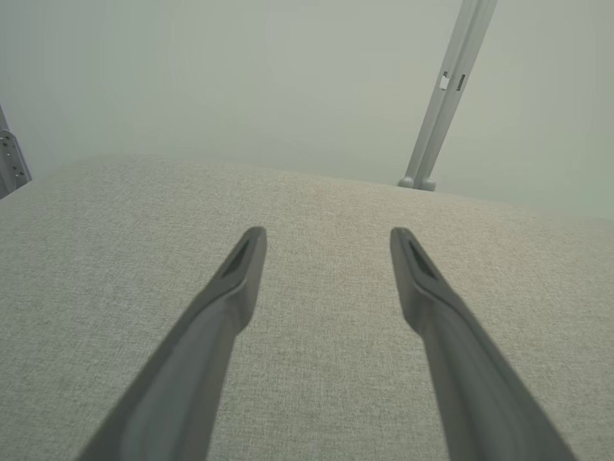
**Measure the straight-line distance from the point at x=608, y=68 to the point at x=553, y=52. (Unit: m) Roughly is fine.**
Estimated: 0.15 m.

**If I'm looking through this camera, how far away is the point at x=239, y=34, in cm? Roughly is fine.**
59 cm or so.

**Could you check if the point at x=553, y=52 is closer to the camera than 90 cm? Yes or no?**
yes

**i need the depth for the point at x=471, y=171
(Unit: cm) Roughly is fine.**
78 cm from the camera.

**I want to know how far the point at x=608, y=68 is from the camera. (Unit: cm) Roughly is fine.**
The depth is 63 cm.

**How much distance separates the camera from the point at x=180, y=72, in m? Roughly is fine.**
0.63 m from the camera.

